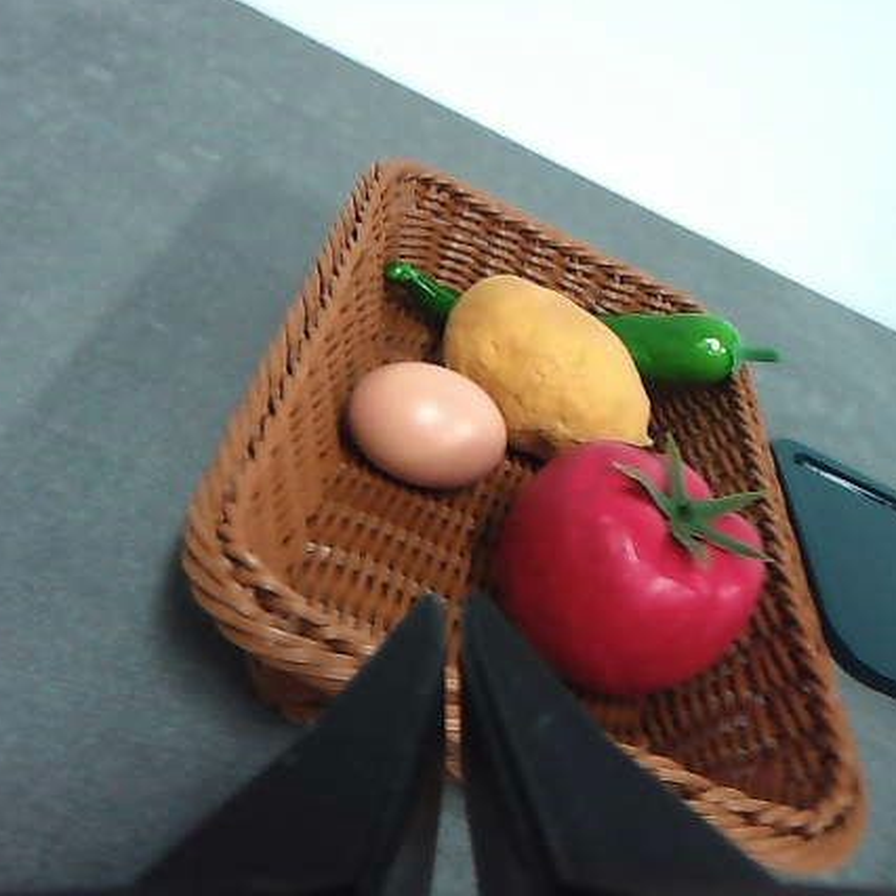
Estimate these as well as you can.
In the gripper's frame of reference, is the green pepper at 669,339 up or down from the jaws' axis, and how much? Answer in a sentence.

The TCP, moving up or down in the gripper frame to center on the green pepper at 669,339, needs to go 0.054 meters down.

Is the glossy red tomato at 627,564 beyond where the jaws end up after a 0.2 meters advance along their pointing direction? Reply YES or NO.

NO

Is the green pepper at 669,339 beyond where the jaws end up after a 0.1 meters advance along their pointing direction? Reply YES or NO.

YES

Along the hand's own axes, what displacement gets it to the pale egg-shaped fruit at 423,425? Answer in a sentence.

In the end effector's own frame, reaching the pale egg-shaped fruit at 423,425 takes a move of 0.011 meters to the left, 0.055 meters down and 0.198 meters forward.

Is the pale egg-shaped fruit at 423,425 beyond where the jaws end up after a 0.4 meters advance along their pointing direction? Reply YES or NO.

NO

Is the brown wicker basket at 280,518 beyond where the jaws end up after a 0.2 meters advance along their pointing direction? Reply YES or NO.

NO

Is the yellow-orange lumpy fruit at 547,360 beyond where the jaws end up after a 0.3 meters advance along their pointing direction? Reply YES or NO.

NO

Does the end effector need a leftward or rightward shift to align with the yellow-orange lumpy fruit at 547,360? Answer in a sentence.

Relative to the end effector, the yellow-orange lumpy fruit at 547,360 falls on the right.

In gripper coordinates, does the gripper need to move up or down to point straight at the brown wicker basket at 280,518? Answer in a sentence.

For pointing at the brown wicker basket at 280,518, the required vertical shift in the end effector's frame is down.

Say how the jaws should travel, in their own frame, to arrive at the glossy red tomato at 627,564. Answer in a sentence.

Measured from the fingertips in the tool frame, the glossy red tomato at 627,564 lies 0.049 meters to the right, 0.071 meters down and 0.134 meters forward.

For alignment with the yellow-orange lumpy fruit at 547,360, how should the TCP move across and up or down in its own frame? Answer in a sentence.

To center the yellow-orange lumpy fruit at 547,360 on the tool axis, the gripper moves 0.035 meters to the right and 0.044 meters down.

